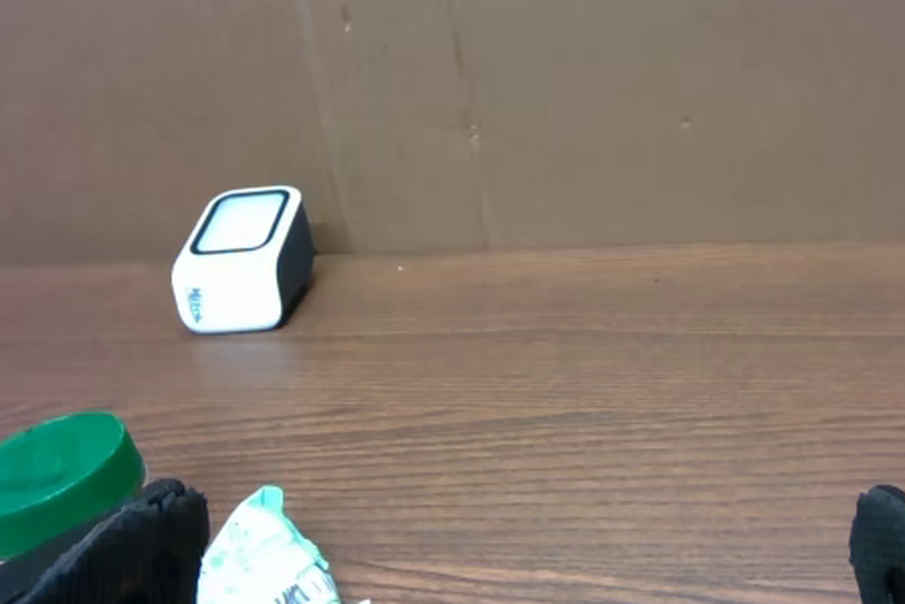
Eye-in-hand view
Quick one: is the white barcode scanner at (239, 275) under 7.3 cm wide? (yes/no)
no
